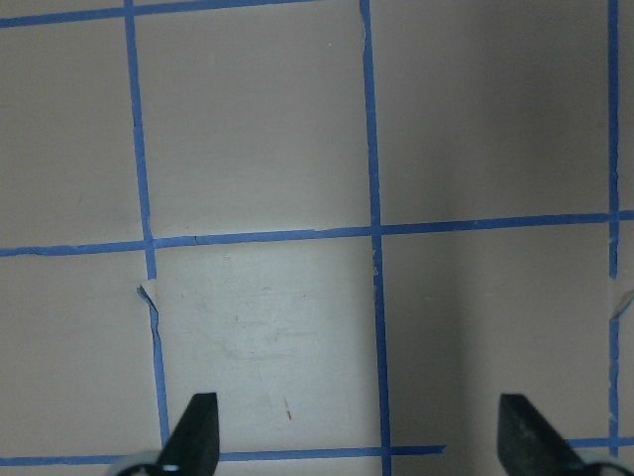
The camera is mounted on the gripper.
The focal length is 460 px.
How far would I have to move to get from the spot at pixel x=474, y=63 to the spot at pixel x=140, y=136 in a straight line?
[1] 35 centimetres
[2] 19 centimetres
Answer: [1] 35 centimetres
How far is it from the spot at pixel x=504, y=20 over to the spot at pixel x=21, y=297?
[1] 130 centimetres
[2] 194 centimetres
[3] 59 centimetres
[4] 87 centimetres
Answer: [3] 59 centimetres
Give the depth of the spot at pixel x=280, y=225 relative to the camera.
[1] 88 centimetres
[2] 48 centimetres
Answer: [2] 48 centimetres
